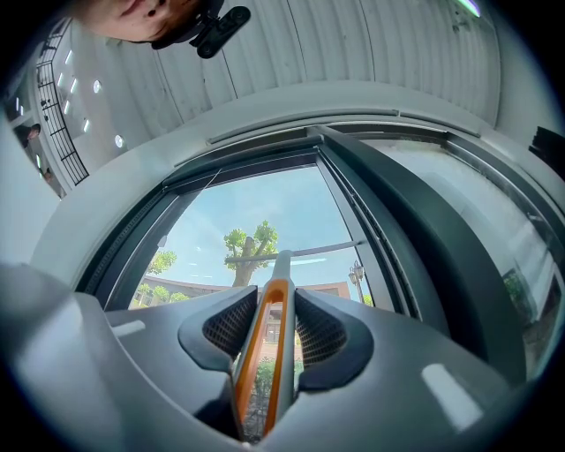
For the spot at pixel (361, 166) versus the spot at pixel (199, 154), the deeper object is the spot at pixel (199, 154).
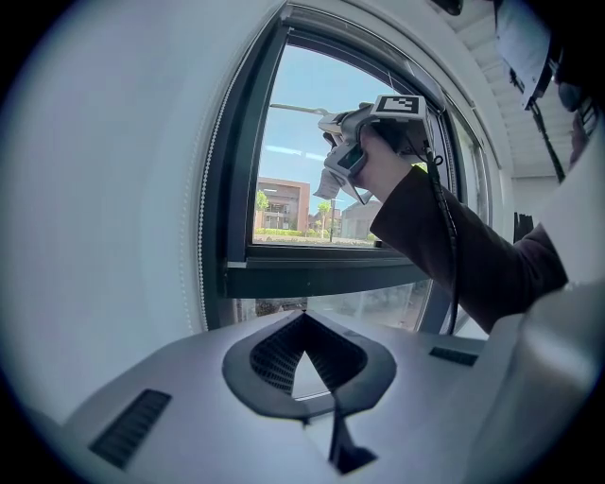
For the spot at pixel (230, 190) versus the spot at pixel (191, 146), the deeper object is the spot at pixel (230, 190).
